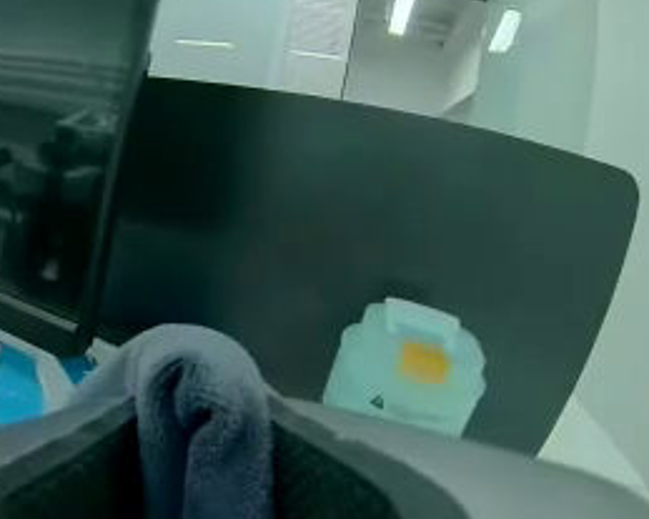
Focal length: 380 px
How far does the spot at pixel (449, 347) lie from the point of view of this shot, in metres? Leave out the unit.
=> 0.202
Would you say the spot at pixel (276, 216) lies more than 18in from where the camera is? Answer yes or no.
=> No
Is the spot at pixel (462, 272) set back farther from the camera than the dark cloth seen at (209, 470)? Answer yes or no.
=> Yes
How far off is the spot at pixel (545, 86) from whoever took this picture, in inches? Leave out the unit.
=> 72.1
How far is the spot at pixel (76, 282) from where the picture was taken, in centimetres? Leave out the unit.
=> 13.4
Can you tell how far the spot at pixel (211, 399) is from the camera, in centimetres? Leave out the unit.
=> 8.0
